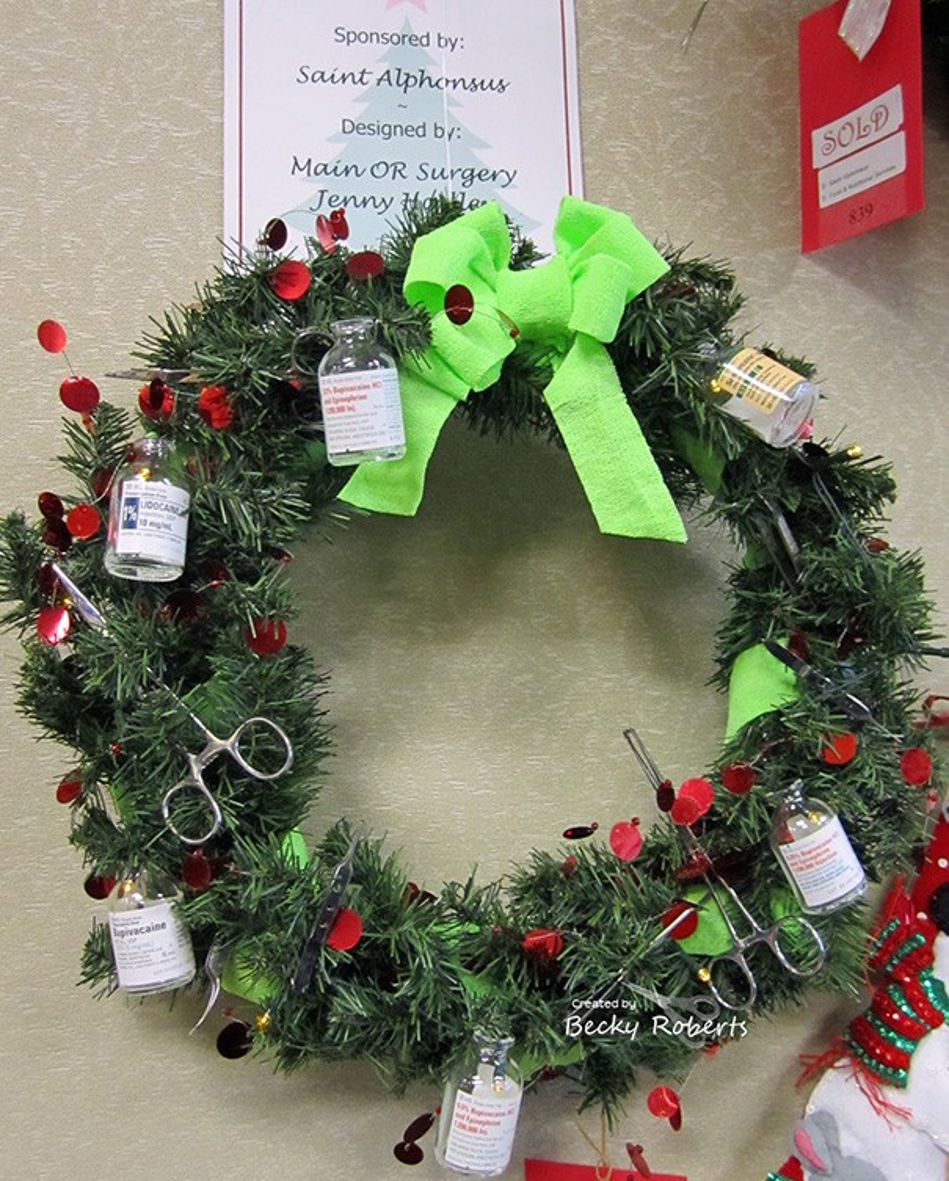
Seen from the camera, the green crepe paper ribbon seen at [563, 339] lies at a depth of 988 millimetres.
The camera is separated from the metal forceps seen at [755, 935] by 942 millimetres.
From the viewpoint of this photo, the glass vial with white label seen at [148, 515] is 898 millimetres away.
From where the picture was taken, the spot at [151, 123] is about 1071 millimetres away.
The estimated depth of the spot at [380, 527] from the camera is 1067 millimetres.
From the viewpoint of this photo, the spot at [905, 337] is 1144 millimetres away.
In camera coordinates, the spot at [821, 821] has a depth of 930 millimetres.
